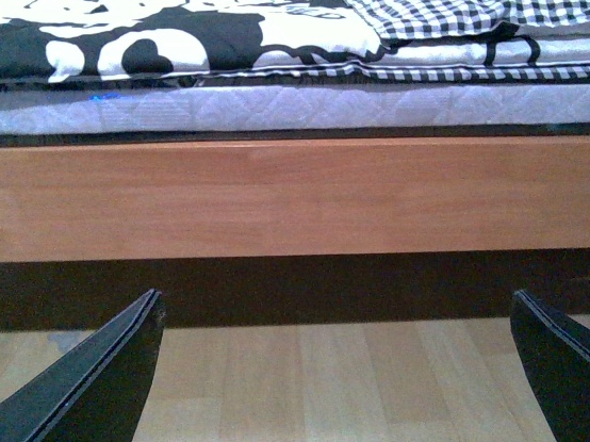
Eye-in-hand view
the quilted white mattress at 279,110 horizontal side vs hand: Left.
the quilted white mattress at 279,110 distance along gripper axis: 17 inches.
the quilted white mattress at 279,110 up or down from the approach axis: Down.
